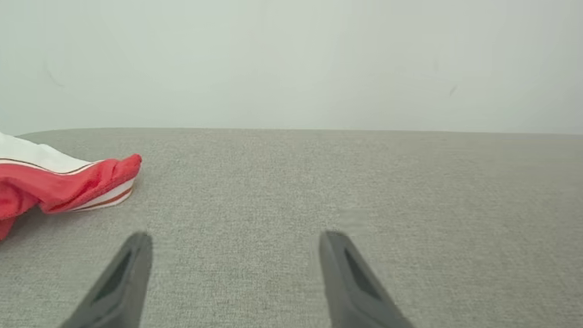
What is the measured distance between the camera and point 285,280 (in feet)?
0.792

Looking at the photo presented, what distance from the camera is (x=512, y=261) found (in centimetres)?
27.1

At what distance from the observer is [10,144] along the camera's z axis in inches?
12.99

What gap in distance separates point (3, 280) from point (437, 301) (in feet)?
0.844

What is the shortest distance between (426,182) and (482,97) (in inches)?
14.19

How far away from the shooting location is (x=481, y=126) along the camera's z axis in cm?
67.6

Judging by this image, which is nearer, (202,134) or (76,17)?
(202,134)

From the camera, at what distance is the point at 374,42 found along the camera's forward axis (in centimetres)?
61.2

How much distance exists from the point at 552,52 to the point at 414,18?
0.201 meters

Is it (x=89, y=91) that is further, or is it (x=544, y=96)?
(x=544, y=96)

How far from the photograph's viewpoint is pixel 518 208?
32.5 centimetres

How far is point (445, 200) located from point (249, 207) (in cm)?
14.7

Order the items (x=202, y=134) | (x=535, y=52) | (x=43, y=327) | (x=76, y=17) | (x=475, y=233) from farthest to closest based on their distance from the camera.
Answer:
1. (x=535, y=52)
2. (x=76, y=17)
3. (x=202, y=134)
4. (x=475, y=233)
5. (x=43, y=327)

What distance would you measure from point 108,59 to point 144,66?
5.1cm

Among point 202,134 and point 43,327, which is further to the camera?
point 202,134

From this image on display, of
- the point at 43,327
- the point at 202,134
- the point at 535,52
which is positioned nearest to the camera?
the point at 43,327

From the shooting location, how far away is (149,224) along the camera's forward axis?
27.9 centimetres

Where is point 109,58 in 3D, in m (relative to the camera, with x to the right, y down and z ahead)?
(-0.255, -0.150, 0.584)

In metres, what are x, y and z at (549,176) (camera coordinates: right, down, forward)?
(0.215, 0.012, 0.381)

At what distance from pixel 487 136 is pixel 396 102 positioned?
0.607 ft

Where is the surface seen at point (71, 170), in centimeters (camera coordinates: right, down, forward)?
(-17.9, 0.3, 32.3)

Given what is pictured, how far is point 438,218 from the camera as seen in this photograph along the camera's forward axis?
1.007 feet

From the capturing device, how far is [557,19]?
0.624 m
